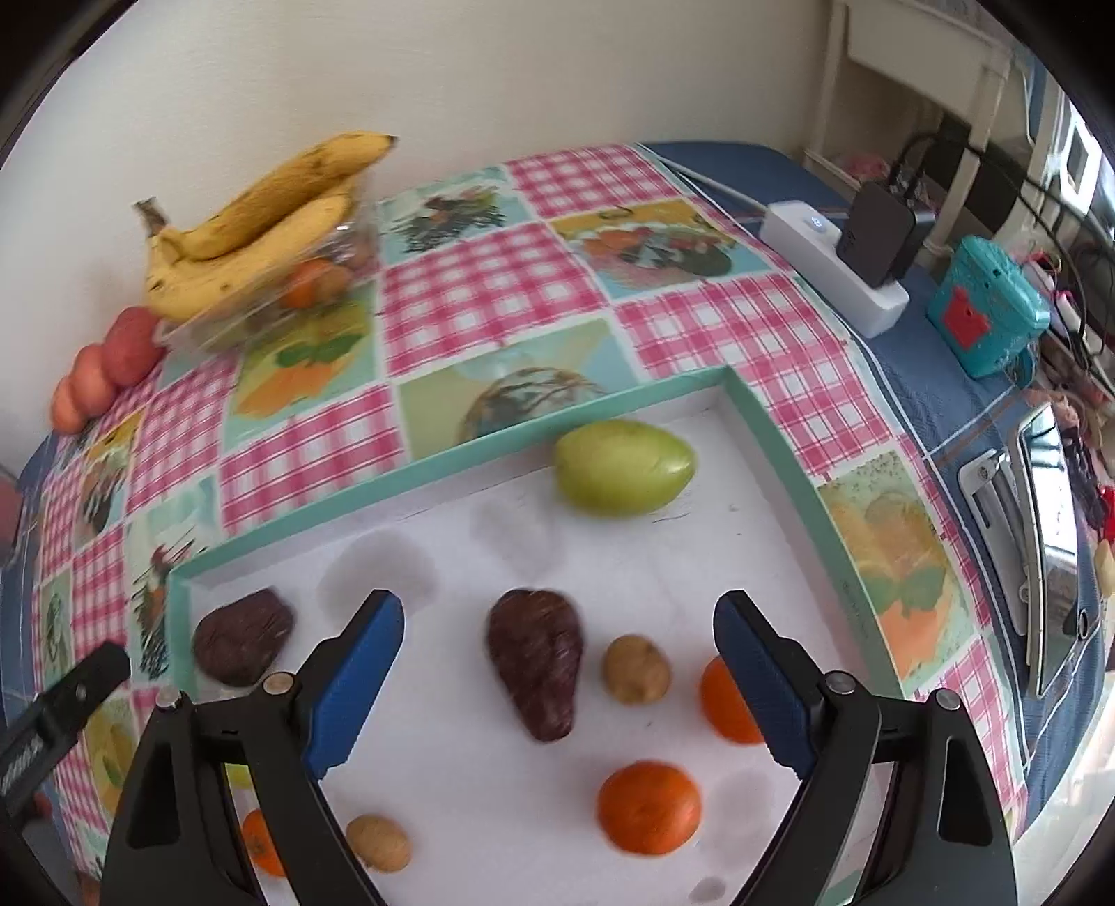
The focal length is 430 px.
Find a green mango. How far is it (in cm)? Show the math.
Pixel: (617, 467)
Edge pixels: (555, 467), (695, 467)
Apparent size = 695 - 555 = 140 px
True size ≈ 5.1 cm
Distance = focal length · true size / apparent size = 430 · 5.1 / 140 = 15.7 cm
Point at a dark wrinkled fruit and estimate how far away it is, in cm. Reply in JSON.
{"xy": [536, 643], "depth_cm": 12.3}
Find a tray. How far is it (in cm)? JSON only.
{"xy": [497, 810], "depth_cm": 12.0}
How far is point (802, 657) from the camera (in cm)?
7.3
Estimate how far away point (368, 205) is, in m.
0.20
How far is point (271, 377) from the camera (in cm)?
21.4
